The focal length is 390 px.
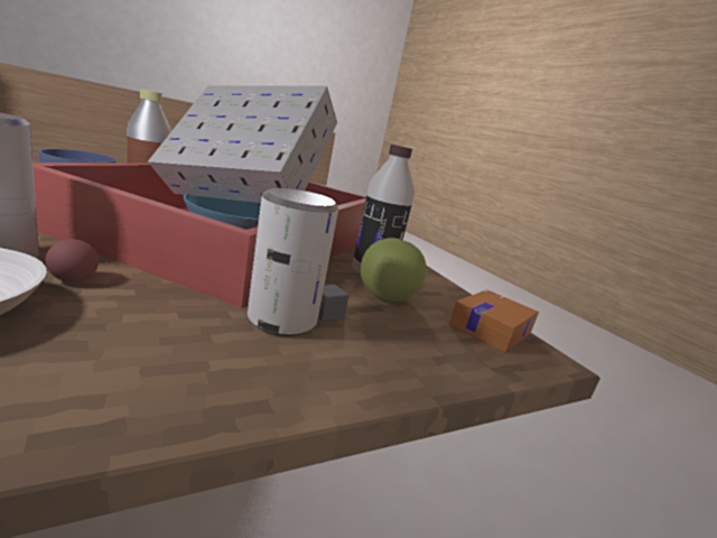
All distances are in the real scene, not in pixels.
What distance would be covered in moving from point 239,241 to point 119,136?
635mm

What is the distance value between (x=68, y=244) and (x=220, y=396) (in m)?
0.214

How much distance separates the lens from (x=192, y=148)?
51.8 cm

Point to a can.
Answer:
(290,260)

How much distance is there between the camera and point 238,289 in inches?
14.95

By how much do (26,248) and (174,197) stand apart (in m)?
0.294

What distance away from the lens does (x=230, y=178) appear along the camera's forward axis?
499 millimetres

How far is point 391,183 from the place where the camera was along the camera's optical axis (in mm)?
505

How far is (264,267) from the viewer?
0.330 m

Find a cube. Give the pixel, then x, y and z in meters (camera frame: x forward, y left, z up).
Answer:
[333,303], at (0.390, 0.025, -0.034)

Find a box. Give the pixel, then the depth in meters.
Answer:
[493,319], 0.412 meters

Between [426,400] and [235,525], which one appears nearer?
[426,400]

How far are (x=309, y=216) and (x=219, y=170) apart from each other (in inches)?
9.45

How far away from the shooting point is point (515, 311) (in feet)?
1.464

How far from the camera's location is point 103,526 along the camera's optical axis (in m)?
0.751

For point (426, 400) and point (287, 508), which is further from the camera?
point (287, 508)

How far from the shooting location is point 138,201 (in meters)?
0.394

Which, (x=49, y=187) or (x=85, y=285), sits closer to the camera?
(x=85, y=285)

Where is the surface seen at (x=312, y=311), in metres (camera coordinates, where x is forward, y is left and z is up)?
(0.353, 0.042, -0.038)

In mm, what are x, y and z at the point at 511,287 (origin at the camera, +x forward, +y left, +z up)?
(2761, -1084, -131)
